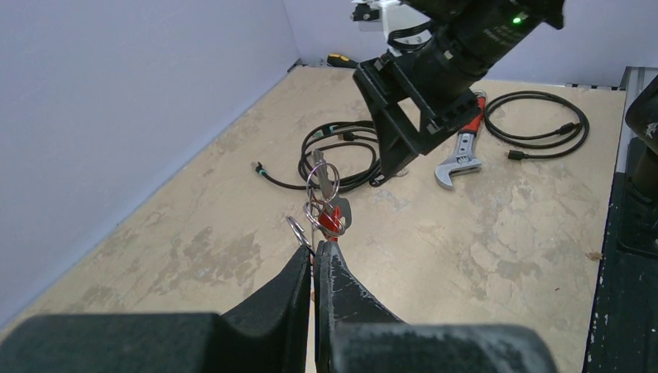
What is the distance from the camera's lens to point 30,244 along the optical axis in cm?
57.8

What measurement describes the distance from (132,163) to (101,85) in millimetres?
147

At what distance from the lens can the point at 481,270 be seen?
416 millimetres

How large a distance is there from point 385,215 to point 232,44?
0.553 meters

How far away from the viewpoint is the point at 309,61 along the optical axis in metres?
0.993

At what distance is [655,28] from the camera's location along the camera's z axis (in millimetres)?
544

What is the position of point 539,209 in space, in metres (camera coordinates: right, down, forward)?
(0.275, 0.030, 0.453)

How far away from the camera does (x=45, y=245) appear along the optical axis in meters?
0.596

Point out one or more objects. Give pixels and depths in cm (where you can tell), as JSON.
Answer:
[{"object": "red-headed key", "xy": [338, 220]}, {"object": "silver keyring", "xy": [321, 178]}, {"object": "black coiled cable", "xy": [348, 133]}, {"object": "silver wrench", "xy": [456, 162], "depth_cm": 53.1}]

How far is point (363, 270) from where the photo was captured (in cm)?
45.7

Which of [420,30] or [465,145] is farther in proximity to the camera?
[465,145]

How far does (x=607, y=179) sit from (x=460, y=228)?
0.685ft

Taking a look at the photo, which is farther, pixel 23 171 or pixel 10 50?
pixel 23 171

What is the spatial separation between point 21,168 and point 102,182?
0.117 meters

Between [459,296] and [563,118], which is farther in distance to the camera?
[563,118]

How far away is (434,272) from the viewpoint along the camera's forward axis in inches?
16.94

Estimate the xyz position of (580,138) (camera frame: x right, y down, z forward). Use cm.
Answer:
(38.0, -7.2, 52.1)

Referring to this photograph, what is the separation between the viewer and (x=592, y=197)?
0.447 metres
